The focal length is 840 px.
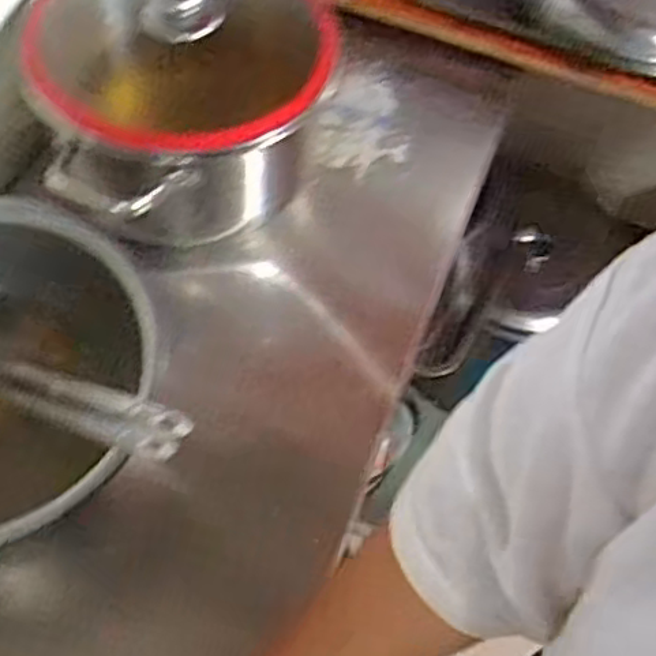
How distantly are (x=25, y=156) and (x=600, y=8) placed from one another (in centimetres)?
57.0

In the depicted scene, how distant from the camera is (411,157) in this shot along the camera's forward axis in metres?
0.81

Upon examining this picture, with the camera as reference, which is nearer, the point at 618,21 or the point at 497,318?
the point at 618,21

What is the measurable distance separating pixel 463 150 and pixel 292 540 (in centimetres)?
40.8

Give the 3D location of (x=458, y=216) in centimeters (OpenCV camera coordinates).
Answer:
(12.6, -10.9, 82.5)

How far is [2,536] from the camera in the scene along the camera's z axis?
463 millimetres

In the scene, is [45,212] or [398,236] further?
[398,236]

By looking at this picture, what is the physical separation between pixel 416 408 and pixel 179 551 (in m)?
0.79

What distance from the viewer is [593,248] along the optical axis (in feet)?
4.42

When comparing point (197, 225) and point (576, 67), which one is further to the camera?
point (576, 67)

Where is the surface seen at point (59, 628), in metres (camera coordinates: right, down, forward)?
(-0.204, 0.227, 0.626)

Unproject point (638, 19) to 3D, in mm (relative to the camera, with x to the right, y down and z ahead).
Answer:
(299, -298, 835)

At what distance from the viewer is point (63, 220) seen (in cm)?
58.3

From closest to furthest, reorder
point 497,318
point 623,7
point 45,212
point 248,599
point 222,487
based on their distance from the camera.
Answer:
point 45,212
point 248,599
point 222,487
point 623,7
point 497,318

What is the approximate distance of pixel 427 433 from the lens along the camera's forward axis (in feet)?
4.51

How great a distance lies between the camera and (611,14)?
83.6 centimetres

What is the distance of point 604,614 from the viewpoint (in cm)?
30.9

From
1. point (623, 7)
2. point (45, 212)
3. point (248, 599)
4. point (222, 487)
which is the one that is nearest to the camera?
point (45, 212)

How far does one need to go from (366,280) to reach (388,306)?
0.117 ft

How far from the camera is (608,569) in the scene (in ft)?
1.02

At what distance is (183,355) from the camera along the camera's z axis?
801 mm

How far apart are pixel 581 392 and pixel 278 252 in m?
0.52

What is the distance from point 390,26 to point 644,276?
64.4 cm
